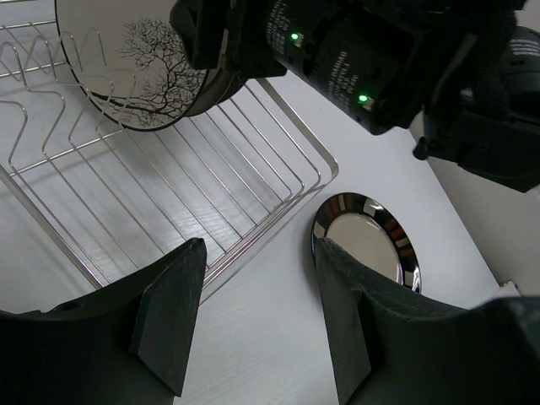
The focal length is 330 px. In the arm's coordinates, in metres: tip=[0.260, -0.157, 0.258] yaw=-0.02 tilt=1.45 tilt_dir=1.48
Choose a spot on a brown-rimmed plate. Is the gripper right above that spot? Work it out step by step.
Brown-rimmed plate: pixel (367, 240)
Where the gripper would land: (152, 333)
Gap right in the picture ≈ 0.315 m
Gap up in the picture ≈ 0.168 m
Picture right, in the arm's axes = (cos(yaw), sin(yaw)) = (cos(-0.02), sin(-0.02)) = (1.000, -0.020)
Picture up, in the arm's axes = (-sin(yaw), cos(yaw)) = (0.020, 1.000)
Move = gap right × picture right + gap up × picture up = 0.315 × (1.000, -0.020) + 0.168 × (0.020, 1.000) = (0.318, 0.162) m
Goal = tip + move = (0.260, -0.157) + (0.318, 0.162) = (0.578, 0.005) m
Length of the move = √(0.318² + 0.162²) = 0.357 m
Lined up (within 0.02 m)? 0.357 ≥ 0.02, so no
